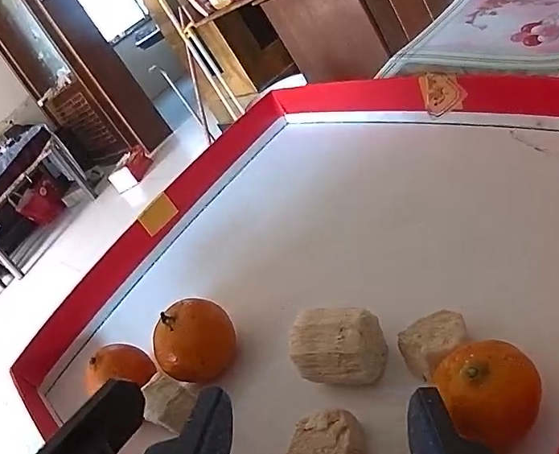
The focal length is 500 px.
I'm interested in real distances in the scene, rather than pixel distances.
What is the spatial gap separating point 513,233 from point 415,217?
1.83 inches

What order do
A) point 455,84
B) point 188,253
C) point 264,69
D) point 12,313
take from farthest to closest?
point 12,313 > point 264,69 > point 188,253 > point 455,84

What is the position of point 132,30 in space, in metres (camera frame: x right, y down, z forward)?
(-1.486, -1.975, 4.542)

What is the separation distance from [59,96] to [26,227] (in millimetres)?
1122

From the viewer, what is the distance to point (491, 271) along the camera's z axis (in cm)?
16.9

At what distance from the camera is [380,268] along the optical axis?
7.81 inches

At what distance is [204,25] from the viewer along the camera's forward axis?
6.282 ft

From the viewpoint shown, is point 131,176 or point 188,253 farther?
point 131,176

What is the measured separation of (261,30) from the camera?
200.7 centimetres

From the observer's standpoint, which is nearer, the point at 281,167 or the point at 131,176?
the point at 281,167

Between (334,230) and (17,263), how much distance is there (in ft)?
12.42

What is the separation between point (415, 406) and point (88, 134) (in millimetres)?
4239

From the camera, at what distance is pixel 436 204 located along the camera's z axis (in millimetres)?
212

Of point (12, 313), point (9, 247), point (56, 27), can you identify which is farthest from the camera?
point (9, 247)

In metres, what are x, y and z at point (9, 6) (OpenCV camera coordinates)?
(-2.446, -2.017, 3.665)

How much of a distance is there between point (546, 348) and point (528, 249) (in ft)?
0.15

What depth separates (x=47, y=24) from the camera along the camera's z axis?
308.4 centimetres

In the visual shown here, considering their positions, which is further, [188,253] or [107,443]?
[188,253]

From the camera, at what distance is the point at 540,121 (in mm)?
213

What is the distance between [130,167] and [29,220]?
4.259 feet

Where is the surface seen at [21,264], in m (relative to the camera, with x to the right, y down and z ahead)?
(-1.937, 0.242, 3.348)

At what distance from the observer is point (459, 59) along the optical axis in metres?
0.32

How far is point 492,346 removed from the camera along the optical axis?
11.9cm
